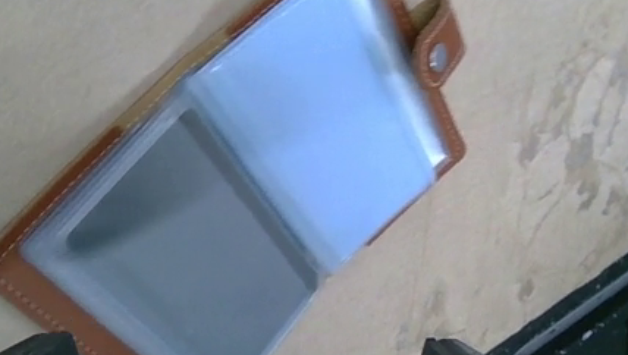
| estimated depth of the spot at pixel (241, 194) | 20.2cm |
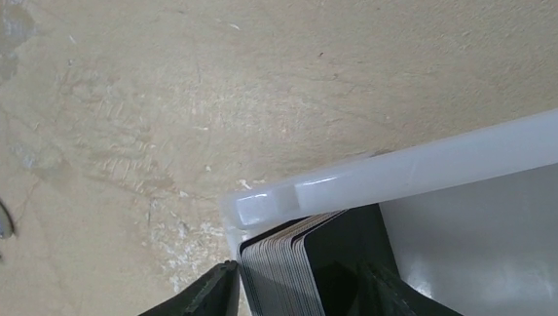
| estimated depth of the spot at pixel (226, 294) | 12.1cm |
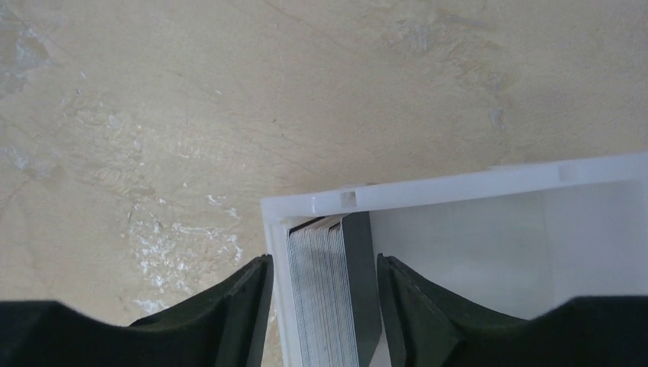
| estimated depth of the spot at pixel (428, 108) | 21.2cm |
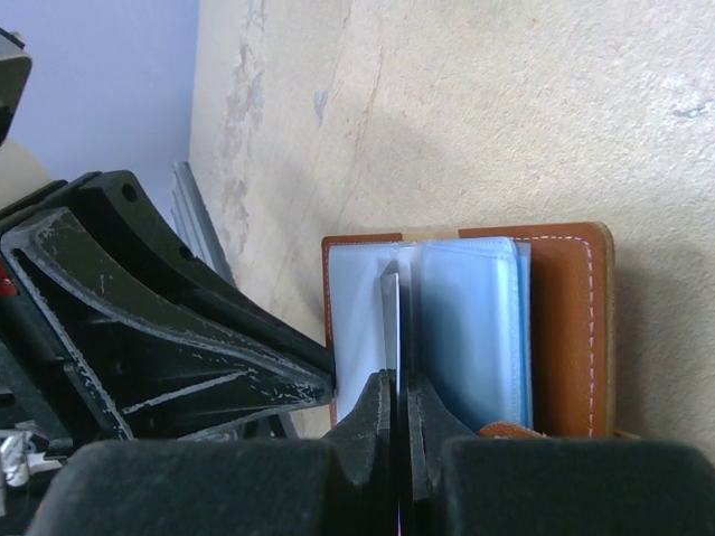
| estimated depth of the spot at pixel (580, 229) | 10.1cm |
